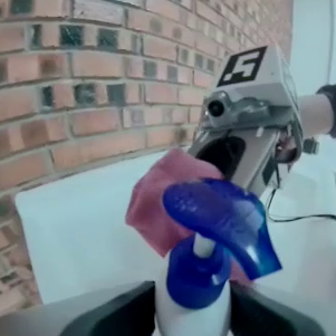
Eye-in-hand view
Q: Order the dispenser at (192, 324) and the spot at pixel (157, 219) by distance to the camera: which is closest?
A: The dispenser at (192, 324)
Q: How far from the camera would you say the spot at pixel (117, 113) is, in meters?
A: 0.413 m
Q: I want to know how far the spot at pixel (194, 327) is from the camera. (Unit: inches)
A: 2.3 in
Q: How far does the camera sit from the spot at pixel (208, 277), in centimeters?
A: 6.0 cm
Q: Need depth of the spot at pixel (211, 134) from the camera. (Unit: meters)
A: 0.188 m
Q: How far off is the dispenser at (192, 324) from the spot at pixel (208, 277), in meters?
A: 0.030 m
